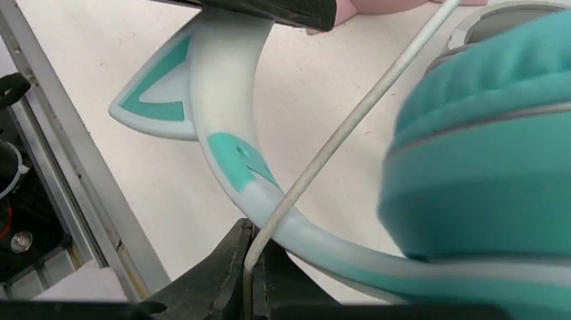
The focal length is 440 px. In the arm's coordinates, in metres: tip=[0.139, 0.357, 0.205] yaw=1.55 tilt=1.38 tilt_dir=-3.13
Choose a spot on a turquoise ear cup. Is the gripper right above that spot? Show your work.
Turquoise ear cup: at (516, 188)
Going straight down, the gripper lands at: (253, 230)
Offset right in the picture ≈ 0.055 m
Offset up in the picture ≈ -0.027 m, ignoring height (the point only appears above the landing spot because of the viewpoint)
Picture right, in the arm's axes = (cos(yaw), sin(yaw)) = (cos(1.55), sin(1.55)) = (0.021, 1.000)
Picture up, in the arm's axes = (-sin(yaw), cos(yaw)) = (-1.000, 0.021)
Move = offset right × picture right + offset up × picture up = 0.055 × (0.021, 1.000) + (-0.027) × (-1.000, 0.021) = (0.028, 0.054) m
Target = tip + move = (0.139, 0.357) + (0.028, 0.054) = (0.167, 0.411) m
Length of the move = √(0.028² + 0.054²) = 0.061 m
Lined up (within 0.02 m)? 0.061 ≥ 0.02, so no
